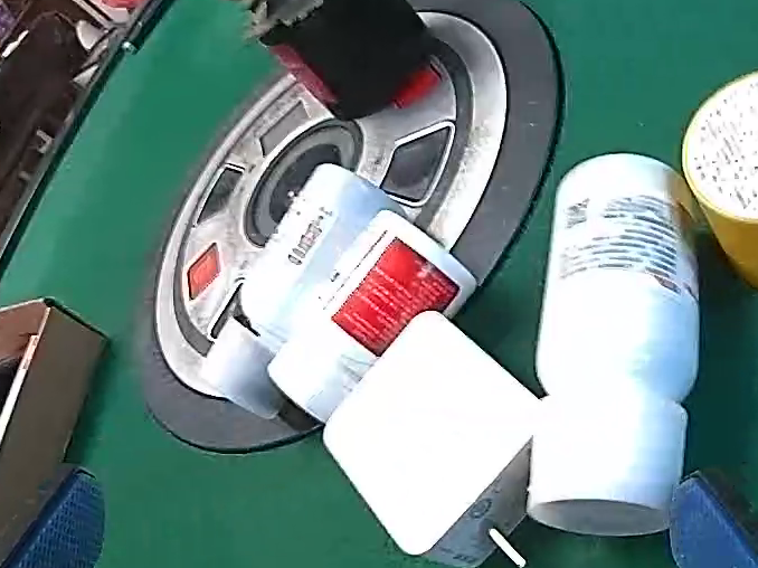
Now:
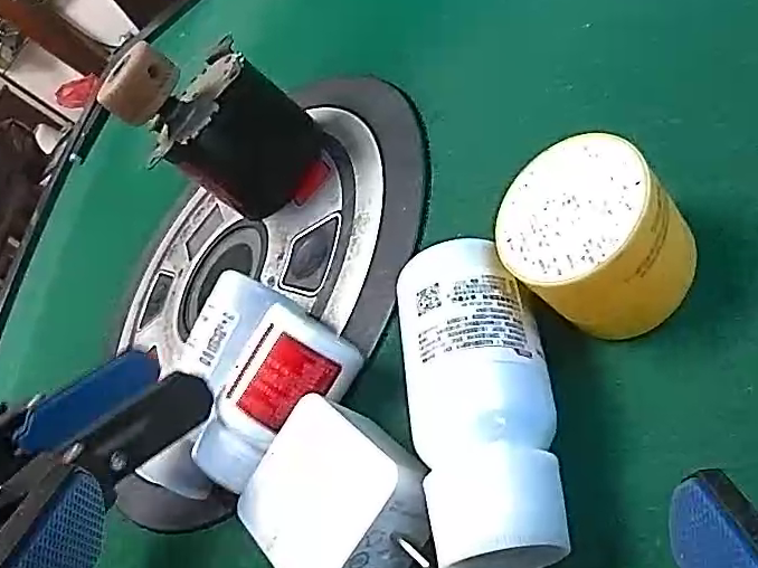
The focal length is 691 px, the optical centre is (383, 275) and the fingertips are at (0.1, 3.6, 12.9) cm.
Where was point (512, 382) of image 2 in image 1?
[664, 319]
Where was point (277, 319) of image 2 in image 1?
[390, 223]
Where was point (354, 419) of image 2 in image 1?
[476, 344]
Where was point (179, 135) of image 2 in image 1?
[282, 15]
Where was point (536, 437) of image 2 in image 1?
[674, 386]
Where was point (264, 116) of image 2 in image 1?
[375, 10]
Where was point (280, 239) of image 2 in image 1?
[377, 143]
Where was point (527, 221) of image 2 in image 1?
[720, 150]
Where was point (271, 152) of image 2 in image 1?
[377, 49]
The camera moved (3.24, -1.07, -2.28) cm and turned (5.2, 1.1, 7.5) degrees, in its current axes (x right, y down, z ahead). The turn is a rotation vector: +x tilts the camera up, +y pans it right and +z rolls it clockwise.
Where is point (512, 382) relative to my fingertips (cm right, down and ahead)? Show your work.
In image 1: (664, 319)
Lens distortion: too large to triangulate
Estimated depth ≈ 15.1 cm
Right of the camera = (x − centre x) × depth ÷ focal length = (512 − 383) × 15.1 ÷ 691 = 2.8 cm
Down from the camera = (y − centre y) × depth ÷ focal length = (382 − 275) × 15.1 ÷ 691 = 2.3 cm
From the fingertips = (right, down, depth) − fingertips = (2.8, 2.3, 15.1) − (0.1, 3.6, 12.9) = (2.7, -1.3, 2.2) cm
Between the fingers? no
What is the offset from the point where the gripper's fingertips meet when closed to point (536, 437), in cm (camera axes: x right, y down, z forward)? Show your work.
In image 1: (674, 386)
Lens distortion: too large to triangulate
Estimated depth ≈ 14.8 cm
Right of the camera ≈ 3.4 cm
Down from the camera ≈ 3.6 cm
From the fingertips = (right, down, depth) − fingertips = (3.4, 3.6, 14.8) − (0.1, 3.6, 12.9) = (3.3, 0.0, 1.9) cm
Between the fingers? no
